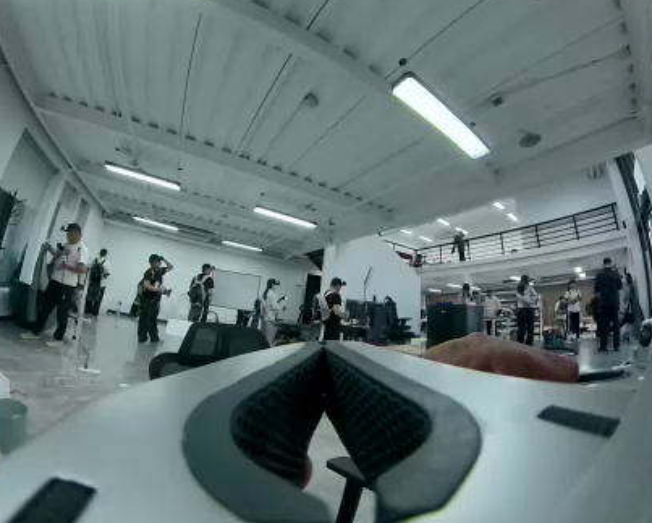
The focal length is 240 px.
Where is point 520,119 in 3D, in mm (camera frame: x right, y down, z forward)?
(1962, -1349, 1805)

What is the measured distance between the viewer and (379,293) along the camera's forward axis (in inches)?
218.85

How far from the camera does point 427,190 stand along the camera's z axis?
11.461ft

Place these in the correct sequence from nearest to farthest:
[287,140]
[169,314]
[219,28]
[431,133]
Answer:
[219,28], [431,133], [287,140], [169,314]

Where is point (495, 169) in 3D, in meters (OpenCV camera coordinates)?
(2.268, -1.158, 2.716)

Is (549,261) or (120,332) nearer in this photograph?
(120,332)

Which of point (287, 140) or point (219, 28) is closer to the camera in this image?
point (219, 28)

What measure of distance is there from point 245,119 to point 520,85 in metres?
2.696

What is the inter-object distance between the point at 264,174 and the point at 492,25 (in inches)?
117.13

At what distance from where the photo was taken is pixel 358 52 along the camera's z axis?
4.721ft

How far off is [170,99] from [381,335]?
14.775ft

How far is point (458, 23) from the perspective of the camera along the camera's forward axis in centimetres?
107.2

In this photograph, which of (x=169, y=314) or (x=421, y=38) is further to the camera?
(x=169, y=314)

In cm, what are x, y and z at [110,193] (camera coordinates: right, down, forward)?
(-487.7, -138.1, 429.8)

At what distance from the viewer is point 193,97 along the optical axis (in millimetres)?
1946

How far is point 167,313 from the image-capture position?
5111 mm

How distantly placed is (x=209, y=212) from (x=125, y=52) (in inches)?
155.08

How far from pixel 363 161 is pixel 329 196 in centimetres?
96.5

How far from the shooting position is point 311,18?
118.4 cm

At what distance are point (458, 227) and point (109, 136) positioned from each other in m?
7.389

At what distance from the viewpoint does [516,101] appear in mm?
1609

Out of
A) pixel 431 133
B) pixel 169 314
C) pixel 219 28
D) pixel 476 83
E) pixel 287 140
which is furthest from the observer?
pixel 169 314

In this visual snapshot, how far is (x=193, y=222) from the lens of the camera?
5136 mm
